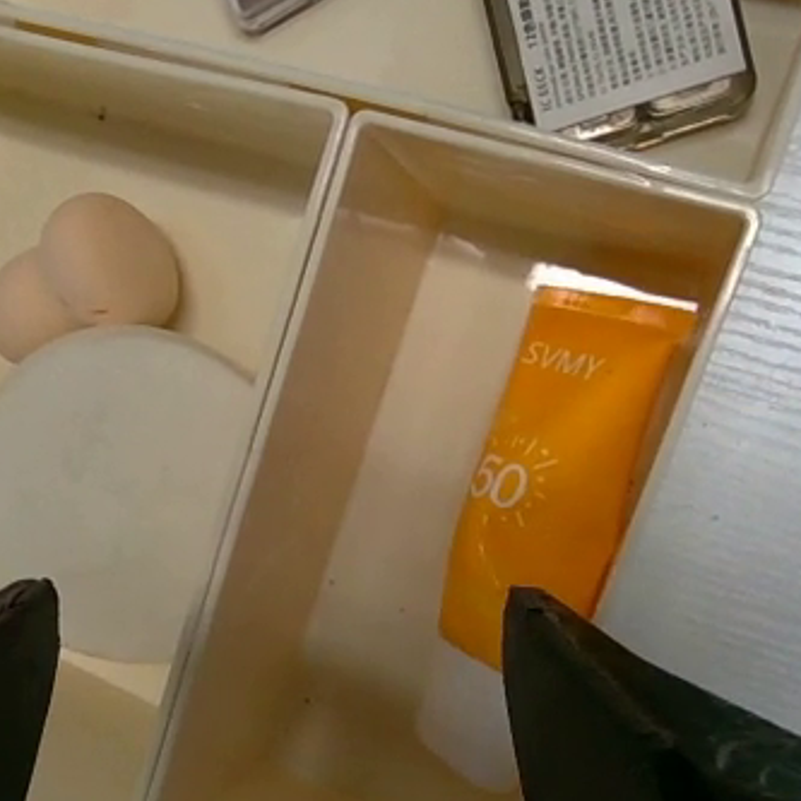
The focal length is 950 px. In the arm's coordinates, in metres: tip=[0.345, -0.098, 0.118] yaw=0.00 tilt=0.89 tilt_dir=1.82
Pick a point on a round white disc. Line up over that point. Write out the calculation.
Round white disc: pixel (99, 465)
Spot straight below the gripper: (408, 550)
Error right in the image ≈ -0.071 m
Error up in the image ≈ 0.022 m
Image right, in the arm's axes = (cos(yaw), sin(yaw)) = (cos(0.00), sin(0.00)) = (1.000, 0.000)
Image up, in the arm's axes = (-sin(yaw), cos(yaw)) = (0.000, 1.000)
Move = error right × image right + error up × image up = -0.071 × (1.000, 0.000) + 0.022 × (0.000, 1.000) = (-0.071, 0.022) m
New position = tip + move = (0.345, -0.098) + (-0.071, 0.022) = (0.274, -0.076) m
Length of the move = √((-0.071)² + 0.022²) = 0.074 m
Lined up before the move (within 0.02 m)? 0.074 ≥ 0.02, so no
